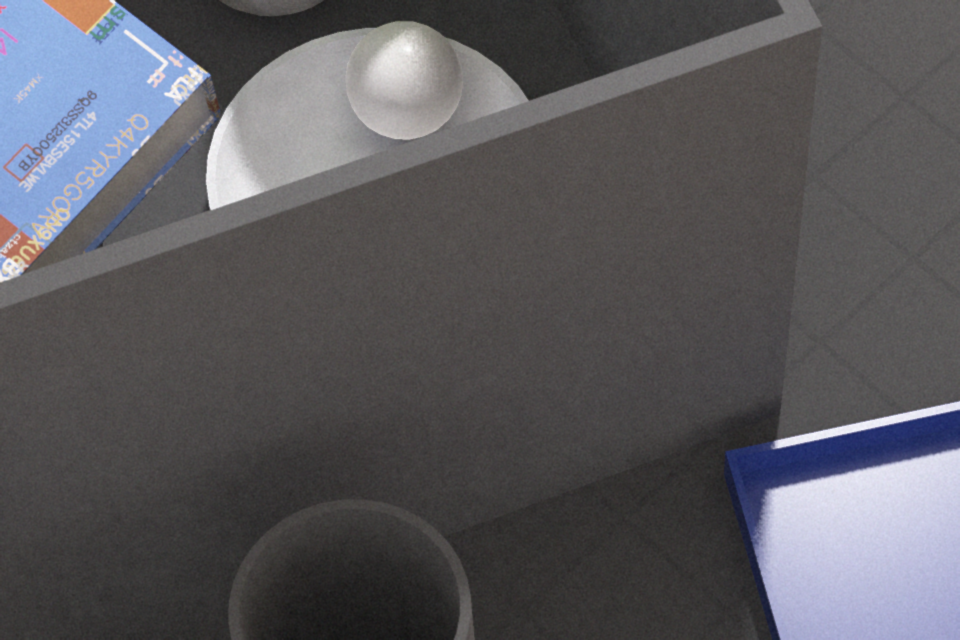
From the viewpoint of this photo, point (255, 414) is 88.1 centimetres away.
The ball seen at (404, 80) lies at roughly 102.5 centimetres from the camera.
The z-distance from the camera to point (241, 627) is 86.9 centimetres.
